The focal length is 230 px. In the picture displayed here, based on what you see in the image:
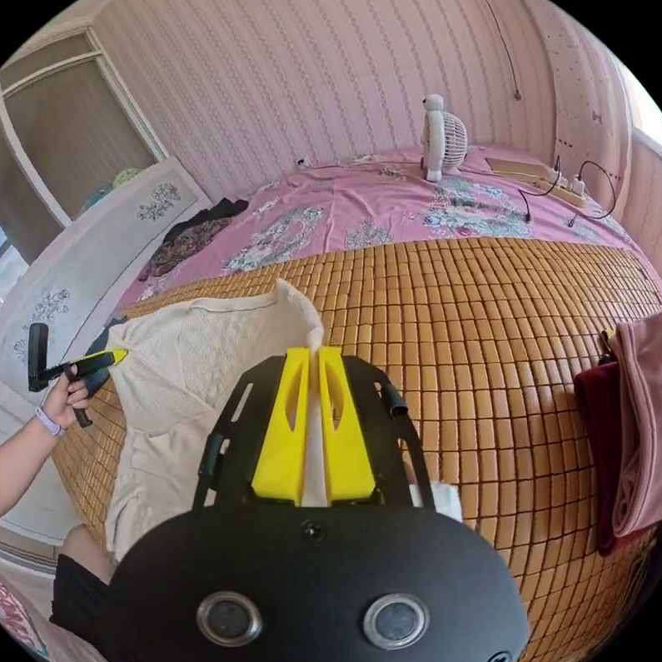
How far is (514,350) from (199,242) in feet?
3.54

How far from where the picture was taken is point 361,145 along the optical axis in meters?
1.11

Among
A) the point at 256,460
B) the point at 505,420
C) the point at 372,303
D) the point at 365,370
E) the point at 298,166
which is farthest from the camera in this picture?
the point at 298,166

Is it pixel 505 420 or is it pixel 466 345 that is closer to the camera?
pixel 505 420

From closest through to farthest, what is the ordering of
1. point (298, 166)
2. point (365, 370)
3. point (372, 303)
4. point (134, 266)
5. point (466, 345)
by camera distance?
point (365, 370) → point (466, 345) → point (372, 303) → point (134, 266) → point (298, 166)

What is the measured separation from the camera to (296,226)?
68.0 centimetres

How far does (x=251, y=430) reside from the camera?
0.229 ft

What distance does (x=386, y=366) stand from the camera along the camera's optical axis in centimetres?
30.2

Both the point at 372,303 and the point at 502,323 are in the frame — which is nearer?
the point at 502,323

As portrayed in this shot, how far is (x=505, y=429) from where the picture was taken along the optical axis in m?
0.21

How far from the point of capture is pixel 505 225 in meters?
0.42

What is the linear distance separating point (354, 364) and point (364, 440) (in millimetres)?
39

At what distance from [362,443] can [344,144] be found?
153.0cm

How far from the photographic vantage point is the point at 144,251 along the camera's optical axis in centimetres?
99.9

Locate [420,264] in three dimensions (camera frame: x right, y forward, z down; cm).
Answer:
(16.5, 41.0, -12.4)

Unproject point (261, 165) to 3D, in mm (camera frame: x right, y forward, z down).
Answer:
(-420, 1250, -1065)

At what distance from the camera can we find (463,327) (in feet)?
1.00

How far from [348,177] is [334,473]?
1.04 m

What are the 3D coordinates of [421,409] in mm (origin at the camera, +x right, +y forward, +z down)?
(108, 254, 90)

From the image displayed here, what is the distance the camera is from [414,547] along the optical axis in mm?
37

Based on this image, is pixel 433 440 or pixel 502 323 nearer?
pixel 433 440

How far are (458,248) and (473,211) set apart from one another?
7.14 inches

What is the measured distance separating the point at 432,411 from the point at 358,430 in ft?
0.70
